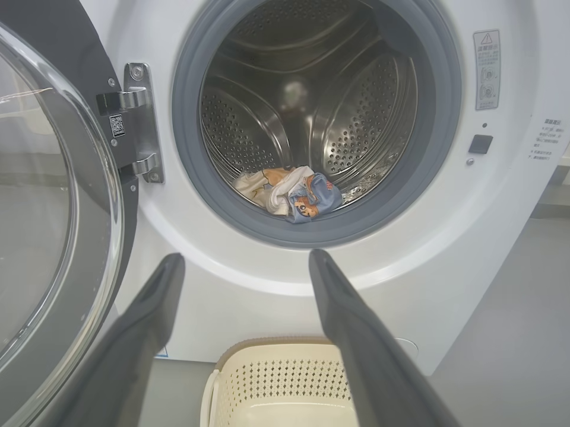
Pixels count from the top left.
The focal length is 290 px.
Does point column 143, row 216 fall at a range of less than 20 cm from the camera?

No

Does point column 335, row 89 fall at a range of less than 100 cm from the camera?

Yes

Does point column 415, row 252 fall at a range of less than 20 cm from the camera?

No

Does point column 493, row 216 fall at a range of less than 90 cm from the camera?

Yes

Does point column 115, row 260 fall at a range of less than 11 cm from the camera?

No

